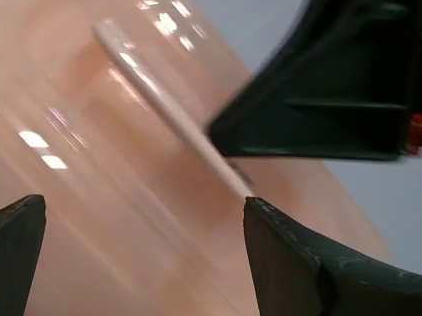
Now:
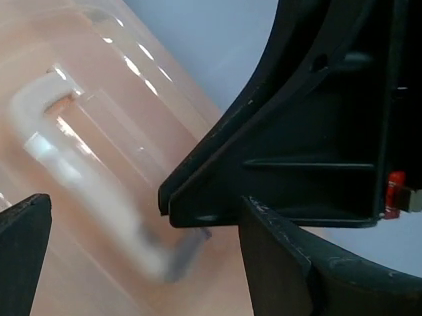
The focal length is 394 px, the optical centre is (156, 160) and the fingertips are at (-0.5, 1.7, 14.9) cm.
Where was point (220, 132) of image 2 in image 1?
[265, 73]
